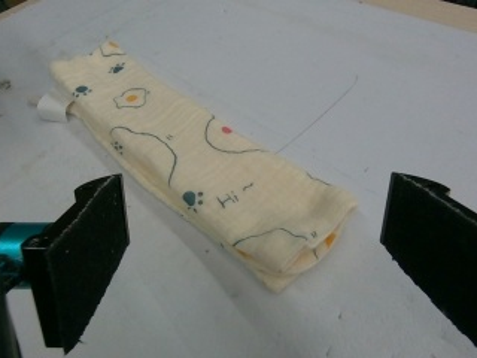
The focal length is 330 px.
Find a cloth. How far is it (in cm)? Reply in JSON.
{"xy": [266, 209], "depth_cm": 19.0}
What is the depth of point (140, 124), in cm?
24.5
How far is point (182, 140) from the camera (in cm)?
23.2
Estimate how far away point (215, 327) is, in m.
0.172
